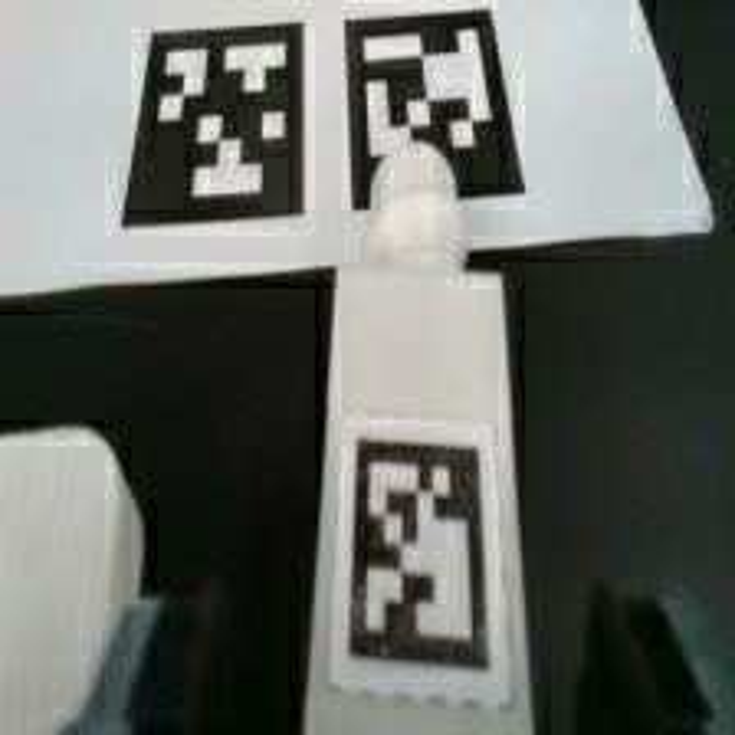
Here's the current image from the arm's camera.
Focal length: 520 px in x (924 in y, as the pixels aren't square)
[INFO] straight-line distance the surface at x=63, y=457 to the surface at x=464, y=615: 3 in
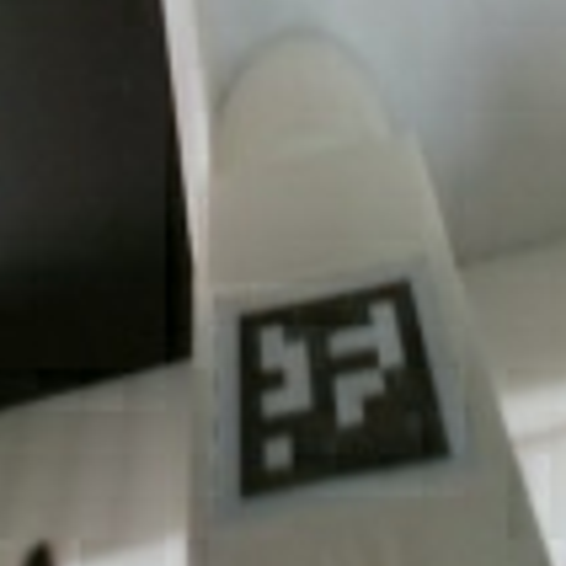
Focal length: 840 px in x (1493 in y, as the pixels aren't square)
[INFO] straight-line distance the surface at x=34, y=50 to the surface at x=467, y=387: 3 in
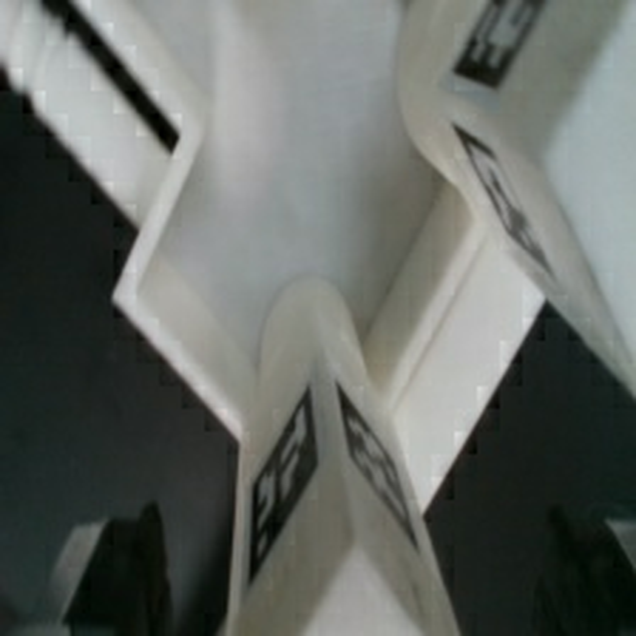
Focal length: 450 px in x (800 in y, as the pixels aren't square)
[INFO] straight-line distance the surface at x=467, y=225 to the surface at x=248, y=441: 3 in
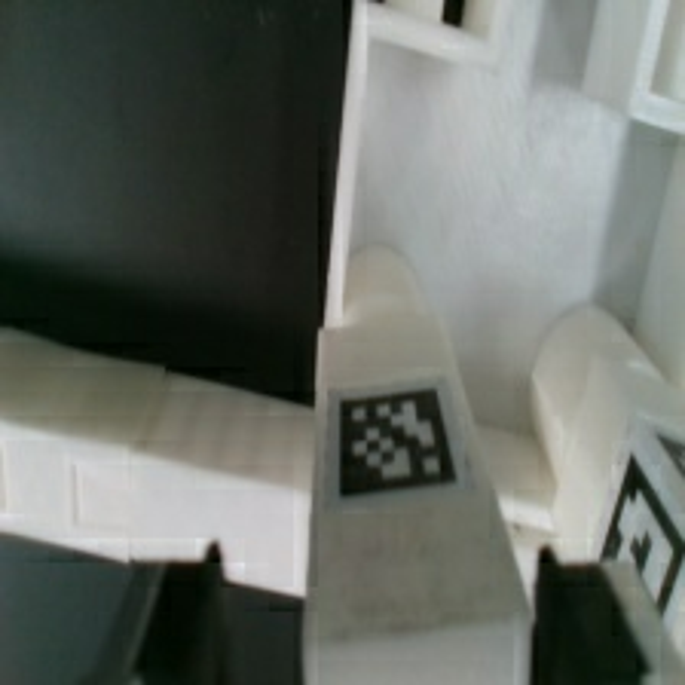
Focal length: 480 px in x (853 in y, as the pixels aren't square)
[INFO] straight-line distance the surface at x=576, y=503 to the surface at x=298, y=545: 3 in
